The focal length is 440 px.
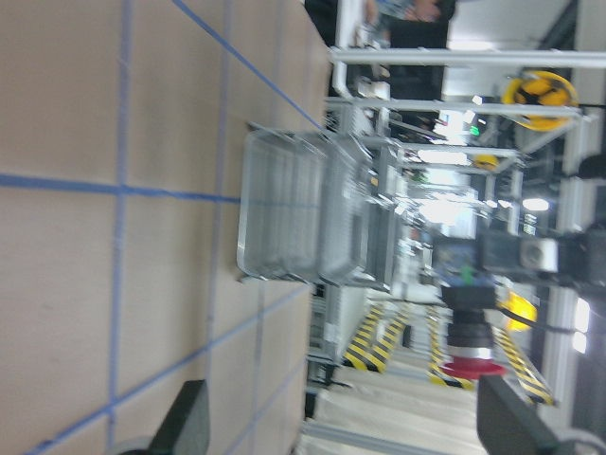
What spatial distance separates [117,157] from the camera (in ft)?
1.546

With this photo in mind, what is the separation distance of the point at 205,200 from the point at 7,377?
0.362 meters

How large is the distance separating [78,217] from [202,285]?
29.0 cm

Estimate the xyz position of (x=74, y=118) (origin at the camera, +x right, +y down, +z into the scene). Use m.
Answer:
(-0.215, -0.103, 0.408)

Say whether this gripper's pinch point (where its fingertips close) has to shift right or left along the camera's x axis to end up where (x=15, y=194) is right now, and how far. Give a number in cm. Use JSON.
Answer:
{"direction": "left", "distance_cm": 24.8}

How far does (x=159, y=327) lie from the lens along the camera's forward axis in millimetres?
584

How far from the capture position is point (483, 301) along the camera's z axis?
1.366ft

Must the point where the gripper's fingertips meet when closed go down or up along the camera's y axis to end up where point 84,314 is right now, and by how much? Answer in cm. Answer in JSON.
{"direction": "down", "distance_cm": 2.9}

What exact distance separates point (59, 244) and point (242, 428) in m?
0.669

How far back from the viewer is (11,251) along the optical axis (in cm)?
35.8

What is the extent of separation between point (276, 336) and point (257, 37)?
68.3cm

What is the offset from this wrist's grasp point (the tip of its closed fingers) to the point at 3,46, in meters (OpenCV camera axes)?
(-0.242, -0.196, 0.172)

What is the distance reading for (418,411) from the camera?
5.607ft

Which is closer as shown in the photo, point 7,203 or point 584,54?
point 7,203

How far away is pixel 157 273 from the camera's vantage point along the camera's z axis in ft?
1.857

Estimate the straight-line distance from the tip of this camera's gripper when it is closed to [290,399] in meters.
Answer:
1.214

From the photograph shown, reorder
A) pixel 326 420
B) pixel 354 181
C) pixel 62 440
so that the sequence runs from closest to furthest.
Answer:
pixel 62 440
pixel 354 181
pixel 326 420

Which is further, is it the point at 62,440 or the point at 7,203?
the point at 62,440

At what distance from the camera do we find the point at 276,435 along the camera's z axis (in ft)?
3.858

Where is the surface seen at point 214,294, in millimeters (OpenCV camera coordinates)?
(-152, 109, 735)

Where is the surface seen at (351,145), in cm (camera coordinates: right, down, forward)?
(8.9, -16.0, 84.1)

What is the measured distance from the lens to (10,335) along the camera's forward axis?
1.198 feet

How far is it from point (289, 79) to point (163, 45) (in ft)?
1.629

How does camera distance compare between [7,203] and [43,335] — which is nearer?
[7,203]

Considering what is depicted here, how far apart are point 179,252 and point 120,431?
0.761 feet

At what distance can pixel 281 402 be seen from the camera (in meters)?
1.201

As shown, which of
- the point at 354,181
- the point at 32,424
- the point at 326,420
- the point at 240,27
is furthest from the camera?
the point at 326,420
